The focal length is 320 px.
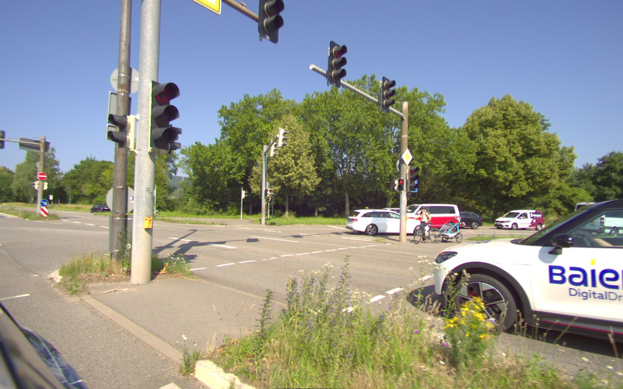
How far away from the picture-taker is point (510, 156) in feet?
117

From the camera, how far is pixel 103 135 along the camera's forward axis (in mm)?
6517

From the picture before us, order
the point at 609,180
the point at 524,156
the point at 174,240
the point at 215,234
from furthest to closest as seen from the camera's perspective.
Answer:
1. the point at 609,180
2. the point at 524,156
3. the point at 215,234
4. the point at 174,240

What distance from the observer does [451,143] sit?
3768cm

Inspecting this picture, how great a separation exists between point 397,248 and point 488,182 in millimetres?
33573

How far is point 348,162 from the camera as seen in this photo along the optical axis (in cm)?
4662

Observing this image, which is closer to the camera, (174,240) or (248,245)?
(248,245)

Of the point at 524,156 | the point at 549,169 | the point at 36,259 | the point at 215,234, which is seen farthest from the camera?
the point at 524,156

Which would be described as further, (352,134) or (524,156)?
(524,156)

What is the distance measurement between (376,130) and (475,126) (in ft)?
44.4

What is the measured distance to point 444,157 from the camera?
38.3 meters

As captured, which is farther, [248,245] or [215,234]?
[215,234]

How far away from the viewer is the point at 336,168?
47.0m

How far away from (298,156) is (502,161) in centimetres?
2281

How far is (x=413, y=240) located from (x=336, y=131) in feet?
89.8

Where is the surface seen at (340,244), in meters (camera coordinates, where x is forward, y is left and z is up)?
(13.93, -1.47, -2.14)

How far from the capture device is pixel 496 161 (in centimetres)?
3554

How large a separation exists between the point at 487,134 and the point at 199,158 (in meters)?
35.6

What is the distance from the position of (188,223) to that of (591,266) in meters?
27.1

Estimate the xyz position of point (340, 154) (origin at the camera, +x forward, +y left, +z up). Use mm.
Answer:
(40367, -4196, 4678)

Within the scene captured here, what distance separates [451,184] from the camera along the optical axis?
4218 centimetres

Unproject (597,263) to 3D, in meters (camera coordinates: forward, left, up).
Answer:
(3.19, -2.87, -0.67)

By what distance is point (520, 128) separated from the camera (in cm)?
3655
